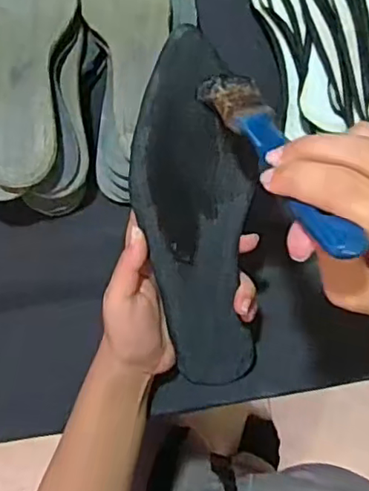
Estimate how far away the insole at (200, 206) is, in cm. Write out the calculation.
Endpoints: (191, 27), (191, 382)
Real size ≈ 23.6 cm
Size in the image = 382 − 27 = 355 px
Focal length ≈ 570 px
Distance = focal length × real size / size in the image = 570 × 23.6 / 355 = 37.9 cm
